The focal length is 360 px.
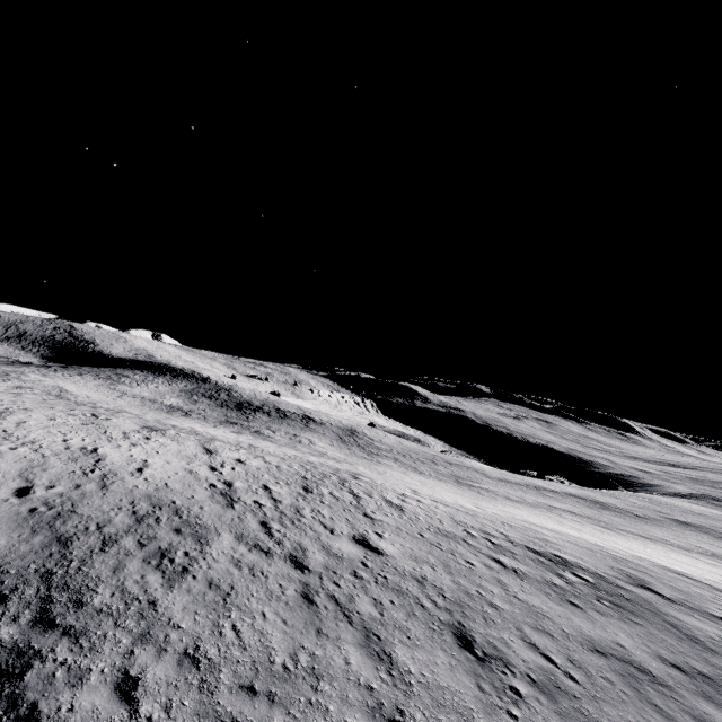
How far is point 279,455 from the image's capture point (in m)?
26.0

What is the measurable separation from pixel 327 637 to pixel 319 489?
10.2m

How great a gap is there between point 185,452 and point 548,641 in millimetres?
17043

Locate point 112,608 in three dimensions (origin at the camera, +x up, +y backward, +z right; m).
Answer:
(-5.23, -7.62, -5.25)

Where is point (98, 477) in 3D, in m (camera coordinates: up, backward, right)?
(-4.28, -13.22, -9.60)

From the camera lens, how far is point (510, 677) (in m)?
8.16

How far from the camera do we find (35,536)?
30.6 feet

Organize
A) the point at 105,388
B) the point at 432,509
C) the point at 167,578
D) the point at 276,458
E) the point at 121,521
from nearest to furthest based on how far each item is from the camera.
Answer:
the point at 167,578
the point at 121,521
the point at 432,509
the point at 276,458
the point at 105,388

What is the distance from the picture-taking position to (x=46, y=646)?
646 centimetres

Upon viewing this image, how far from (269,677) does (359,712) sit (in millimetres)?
1779

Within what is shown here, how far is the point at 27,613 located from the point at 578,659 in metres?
12.6

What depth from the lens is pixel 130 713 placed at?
5.68 meters

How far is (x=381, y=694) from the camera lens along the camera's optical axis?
23.0 feet

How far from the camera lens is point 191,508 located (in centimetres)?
1262

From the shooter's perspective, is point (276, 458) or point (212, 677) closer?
point (212, 677)

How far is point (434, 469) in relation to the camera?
49.5m

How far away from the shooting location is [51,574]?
26.9 feet

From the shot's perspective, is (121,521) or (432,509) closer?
(121,521)

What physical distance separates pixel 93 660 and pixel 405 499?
1665 cm

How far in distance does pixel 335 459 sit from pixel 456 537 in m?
25.5

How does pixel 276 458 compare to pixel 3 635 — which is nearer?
pixel 3 635

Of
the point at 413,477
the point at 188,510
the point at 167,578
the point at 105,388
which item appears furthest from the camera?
the point at 105,388

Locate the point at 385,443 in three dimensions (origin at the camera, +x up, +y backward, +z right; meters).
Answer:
(-14.51, -63.16, 4.24)
